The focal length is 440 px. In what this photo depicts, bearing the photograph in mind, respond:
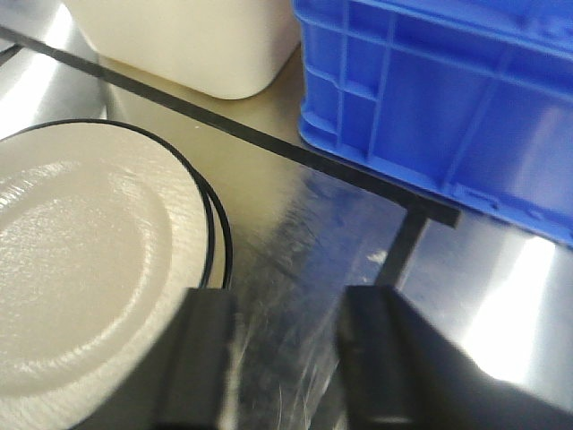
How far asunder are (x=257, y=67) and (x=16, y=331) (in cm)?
27.8

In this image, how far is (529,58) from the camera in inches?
9.24

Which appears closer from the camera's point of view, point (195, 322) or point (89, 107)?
point (195, 322)

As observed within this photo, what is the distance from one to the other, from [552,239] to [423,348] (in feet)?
1.058

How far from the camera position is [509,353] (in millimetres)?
310

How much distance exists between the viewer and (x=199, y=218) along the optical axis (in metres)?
0.298

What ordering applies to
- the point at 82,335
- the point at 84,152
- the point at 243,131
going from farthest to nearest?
the point at 243,131 → the point at 84,152 → the point at 82,335

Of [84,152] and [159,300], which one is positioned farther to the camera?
[84,152]

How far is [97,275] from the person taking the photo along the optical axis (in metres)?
0.309

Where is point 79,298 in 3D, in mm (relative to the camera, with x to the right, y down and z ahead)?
(-137, 66, 300)

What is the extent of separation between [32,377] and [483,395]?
276 millimetres

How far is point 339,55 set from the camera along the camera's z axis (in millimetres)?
307

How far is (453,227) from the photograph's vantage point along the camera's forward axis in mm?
361

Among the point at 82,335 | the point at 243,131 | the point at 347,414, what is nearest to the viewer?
the point at 347,414

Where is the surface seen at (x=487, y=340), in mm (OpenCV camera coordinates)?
(143, 98, 315)

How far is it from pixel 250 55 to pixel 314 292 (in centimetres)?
21.0

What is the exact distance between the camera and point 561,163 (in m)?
0.286

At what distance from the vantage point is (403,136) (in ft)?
1.127

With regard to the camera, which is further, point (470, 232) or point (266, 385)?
point (470, 232)

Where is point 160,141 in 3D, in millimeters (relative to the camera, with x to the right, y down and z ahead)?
(-91, -43, 327)

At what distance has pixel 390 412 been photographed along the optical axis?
76 millimetres

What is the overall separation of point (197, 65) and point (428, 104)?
217 mm

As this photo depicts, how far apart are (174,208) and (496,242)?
0.817 feet
